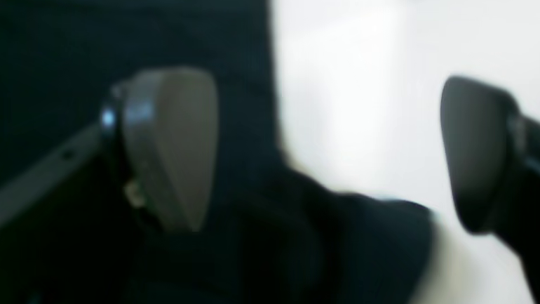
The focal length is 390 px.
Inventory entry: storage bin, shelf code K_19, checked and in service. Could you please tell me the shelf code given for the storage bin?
The shelf code given is K_19.
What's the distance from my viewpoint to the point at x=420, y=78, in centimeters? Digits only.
19.1
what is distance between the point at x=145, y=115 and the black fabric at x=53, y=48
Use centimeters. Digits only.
13.7
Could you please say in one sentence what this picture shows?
It shows a blurry view of two dark gripper fingers over a dark, cloth-like material next to a bright white area.
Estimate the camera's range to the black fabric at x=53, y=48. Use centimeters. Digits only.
18.4
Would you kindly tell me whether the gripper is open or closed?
The gripper is open, with its two fingers well apart.
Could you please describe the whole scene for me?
This is a blurry close-up with two dark, rounded gripper fingers coming in from the left and right sides. Between and behind them is a very dark, bluish-black material that looks like cloth, covering the left side and the lower middle. The upper right is a bright white surface.
